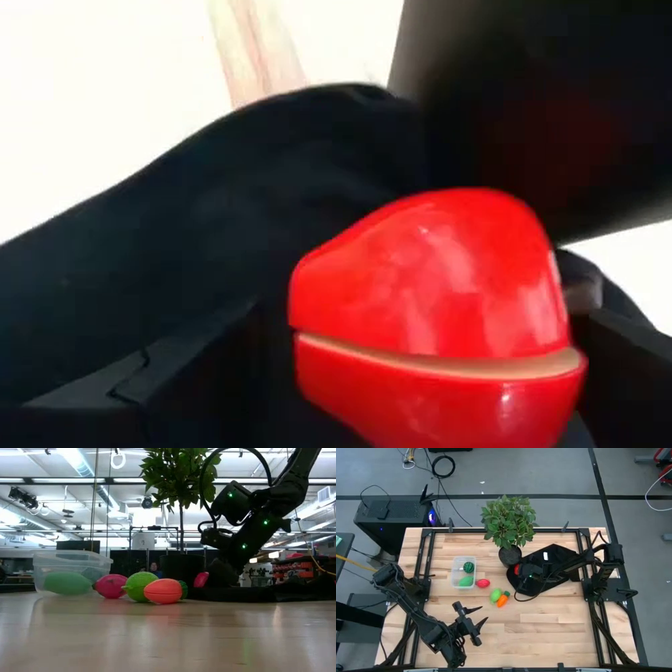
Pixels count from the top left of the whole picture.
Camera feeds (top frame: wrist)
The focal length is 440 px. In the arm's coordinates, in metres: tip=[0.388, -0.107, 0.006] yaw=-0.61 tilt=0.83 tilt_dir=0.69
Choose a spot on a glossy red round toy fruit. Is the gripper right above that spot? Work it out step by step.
Glossy red round toy fruit: at (431, 344)
Spot straight below the gripper: (413, 311)
Offset right in the picture ≈ -0.007 m (as if seen from straight overhead; perspective puts the point's pixel right of the landing spot)
Offset up in the picture ≈ -0.014 m
Picture right, in the arm's axes = (cos(yaw), sin(yaw)) = (cos(-0.61), sin(-0.61)) = (0.820, -0.573)
Picture up, in the arm's axes = (-sin(yaw), cos(yaw)) = (0.573, 0.820)
Move = offset right × picture right + offset up × picture up = -0.007 × (0.820, -0.573) + (-0.014) × (0.573, 0.820) = (-0.014, -0.007) m
Target = tip + move = (0.388, -0.107) + (-0.014, -0.007) = (0.374, -0.114) m
Length of the move = √((-0.014)² + (-0.007)²) = 0.016 m
Lined up (within 0.02 m)? 0.016 < 0.02, so yes
